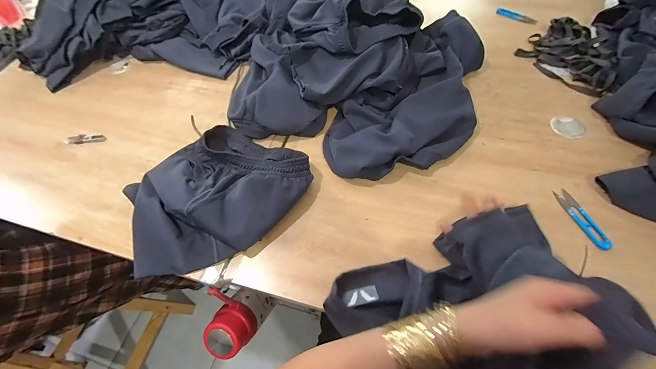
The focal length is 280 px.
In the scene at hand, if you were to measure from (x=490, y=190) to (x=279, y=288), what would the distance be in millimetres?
437

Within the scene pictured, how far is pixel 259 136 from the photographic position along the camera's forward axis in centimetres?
64.7

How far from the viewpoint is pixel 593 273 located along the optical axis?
17.72 inches

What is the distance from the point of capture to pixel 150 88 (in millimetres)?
787

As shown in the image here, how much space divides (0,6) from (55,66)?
2.057 ft

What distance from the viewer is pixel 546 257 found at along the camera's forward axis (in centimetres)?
40.8

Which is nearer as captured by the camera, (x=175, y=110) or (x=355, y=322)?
(x=355, y=322)

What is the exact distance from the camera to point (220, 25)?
80.3 cm

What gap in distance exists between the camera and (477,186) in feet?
1.821

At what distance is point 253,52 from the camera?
72.0cm

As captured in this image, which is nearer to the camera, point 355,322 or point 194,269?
point 355,322

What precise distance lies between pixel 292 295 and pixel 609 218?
0.568 metres

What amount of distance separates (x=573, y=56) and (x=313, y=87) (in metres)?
0.669

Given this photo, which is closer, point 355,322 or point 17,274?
point 355,322

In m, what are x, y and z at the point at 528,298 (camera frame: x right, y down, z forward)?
(0.176, 0.100, 0.248)

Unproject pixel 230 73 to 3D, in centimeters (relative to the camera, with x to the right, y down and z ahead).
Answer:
(-27.6, -31.3, 79.8)

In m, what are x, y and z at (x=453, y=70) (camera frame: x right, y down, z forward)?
(0.296, -0.270, 0.666)

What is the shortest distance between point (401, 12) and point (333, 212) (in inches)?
20.40

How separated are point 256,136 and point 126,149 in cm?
31.8

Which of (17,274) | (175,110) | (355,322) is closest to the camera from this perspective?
(355,322)

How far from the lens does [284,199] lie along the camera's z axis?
53.0 centimetres

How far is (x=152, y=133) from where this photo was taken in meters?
0.692

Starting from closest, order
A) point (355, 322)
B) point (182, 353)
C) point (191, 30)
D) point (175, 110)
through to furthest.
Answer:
point (355, 322)
point (175, 110)
point (191, 30)
point (182, 353)
